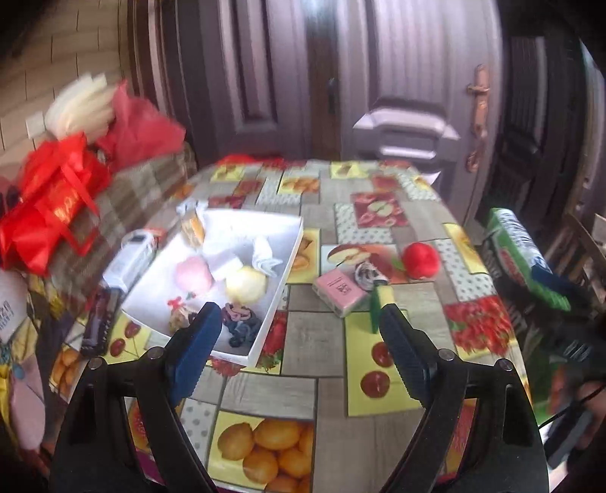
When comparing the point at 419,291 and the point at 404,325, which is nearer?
the point at 404,325

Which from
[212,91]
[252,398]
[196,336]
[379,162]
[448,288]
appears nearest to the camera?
[196,336]

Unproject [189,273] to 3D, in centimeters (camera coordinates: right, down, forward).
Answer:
(-18.5, 4.3, 36.3)

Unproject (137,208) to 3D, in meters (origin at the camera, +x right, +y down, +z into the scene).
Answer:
(-0.537, -0.131, 0.629)

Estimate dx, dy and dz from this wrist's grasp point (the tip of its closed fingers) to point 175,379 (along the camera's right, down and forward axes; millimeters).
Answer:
(-42, 10, -69)

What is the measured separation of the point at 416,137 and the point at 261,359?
1.046m

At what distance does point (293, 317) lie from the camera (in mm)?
342

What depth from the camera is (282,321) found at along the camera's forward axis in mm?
337

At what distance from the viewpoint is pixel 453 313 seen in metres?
0.312

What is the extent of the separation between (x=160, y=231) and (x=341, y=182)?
0.534 metres

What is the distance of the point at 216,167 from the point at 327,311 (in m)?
0.720

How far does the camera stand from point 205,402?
23.4cm

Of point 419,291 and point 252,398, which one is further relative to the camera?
point 419,291

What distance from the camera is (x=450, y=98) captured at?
70.9cm

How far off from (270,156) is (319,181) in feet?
1.568

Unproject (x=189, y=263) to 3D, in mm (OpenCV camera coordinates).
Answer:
(-192, 27, 376)

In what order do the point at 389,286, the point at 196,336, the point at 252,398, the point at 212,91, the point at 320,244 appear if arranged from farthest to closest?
1. the point at 212,91
2. the point at 320,244
3. the point at 389,286
4. the point at 252,398
5. the point at 196,336

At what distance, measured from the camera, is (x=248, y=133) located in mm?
992

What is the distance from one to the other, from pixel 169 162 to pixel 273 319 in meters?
0.713

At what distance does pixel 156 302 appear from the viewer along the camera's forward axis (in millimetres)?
363

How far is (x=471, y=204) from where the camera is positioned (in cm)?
100.2

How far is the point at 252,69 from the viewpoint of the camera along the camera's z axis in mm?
784

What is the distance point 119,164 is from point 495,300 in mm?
1092

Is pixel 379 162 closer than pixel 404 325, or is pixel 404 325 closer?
pixel 404 325

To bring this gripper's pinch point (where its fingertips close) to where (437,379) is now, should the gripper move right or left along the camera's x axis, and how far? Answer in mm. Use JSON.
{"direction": "right", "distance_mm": 48}

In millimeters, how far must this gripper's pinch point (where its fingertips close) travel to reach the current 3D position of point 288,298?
245

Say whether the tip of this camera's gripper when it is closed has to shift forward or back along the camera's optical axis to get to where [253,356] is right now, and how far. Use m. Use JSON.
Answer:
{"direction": "forward", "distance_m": 0.135}
